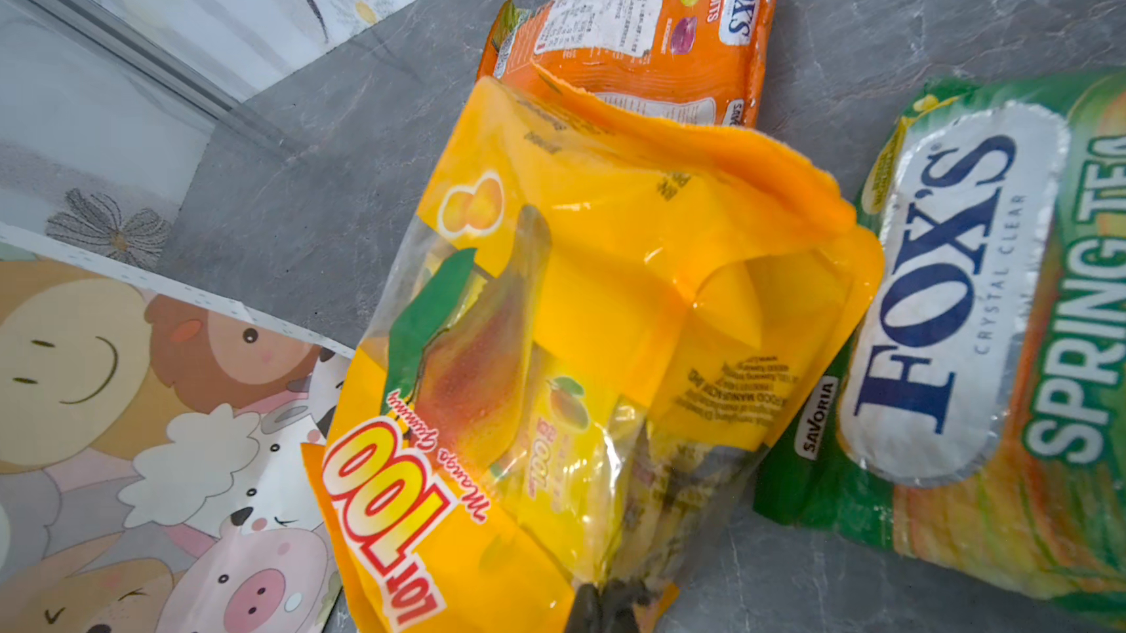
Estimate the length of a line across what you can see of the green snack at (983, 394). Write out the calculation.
Real span ≈ 11.9 cm
Edges: (983, 86), (983, 578)
Apparent span = 578 − 86 = 492 px
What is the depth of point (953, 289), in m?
0.108
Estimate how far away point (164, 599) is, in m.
0.168
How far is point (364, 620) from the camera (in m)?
0.128
